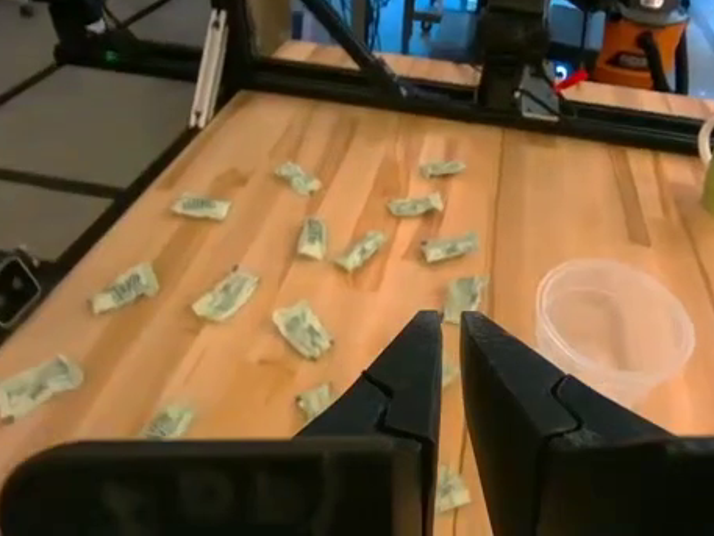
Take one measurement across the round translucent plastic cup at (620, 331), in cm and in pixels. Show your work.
True size: about 10.2 cm
Edges: (540, 283), (680, 368)
Size in the image = sqrt((680 - 540)^2 + (368 - 283)^2) = 164 px
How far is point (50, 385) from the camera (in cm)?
36.3
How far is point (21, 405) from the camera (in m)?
0.350
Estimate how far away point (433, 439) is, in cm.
6.3
